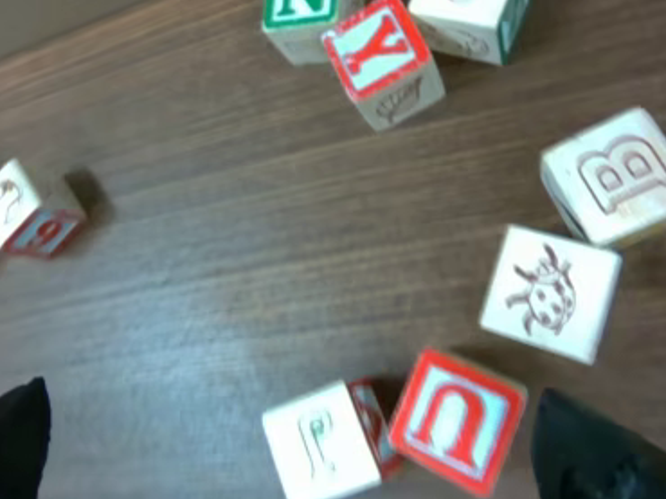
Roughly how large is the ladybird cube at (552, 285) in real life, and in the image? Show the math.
Physical size ≈ 3.1 cm
Edge pixels: (535, 346), (566, 238)
Size in pixels = √((566 − 535)² + (346 − 238)²) = 112 px
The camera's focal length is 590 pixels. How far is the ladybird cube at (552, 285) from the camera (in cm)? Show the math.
Distance from the camera = focal length × physical size / size in pixels = 590 × 3.1 / 112 = 16.3 cm
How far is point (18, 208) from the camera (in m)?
0.248
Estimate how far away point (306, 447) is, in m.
0.175
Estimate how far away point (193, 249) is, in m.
0.242
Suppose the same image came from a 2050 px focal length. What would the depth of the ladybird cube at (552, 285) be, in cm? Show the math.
Distance from the camera = focal length × physical size / size in pixels = 2050 × 3.1 / 112 = 56.7 cm
